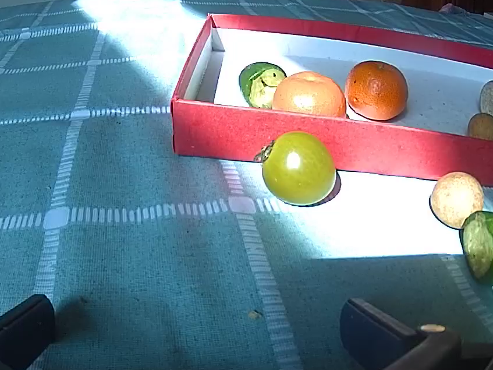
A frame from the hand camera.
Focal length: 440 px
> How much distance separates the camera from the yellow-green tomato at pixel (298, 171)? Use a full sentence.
The z-distance from the camera to the yellow-green tomato at pixel (298, 171) is 19.2 cm.
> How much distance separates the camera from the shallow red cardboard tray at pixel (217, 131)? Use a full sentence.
The z-distance from the camera to the shallow red cardboard tray at pixel (217, 131) is 22.5 cm.
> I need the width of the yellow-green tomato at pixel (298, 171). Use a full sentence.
The real width of the yellow-green tomato at pixel (298, 171) is roughly 3.3 cm.
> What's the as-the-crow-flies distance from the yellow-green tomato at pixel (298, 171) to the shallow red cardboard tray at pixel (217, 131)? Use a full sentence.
The straight-line distance between the yellow-green tomato at pixel (298, 171) and the shallow red cardboard tray at pixel (217, 131) is 5.3 cm.
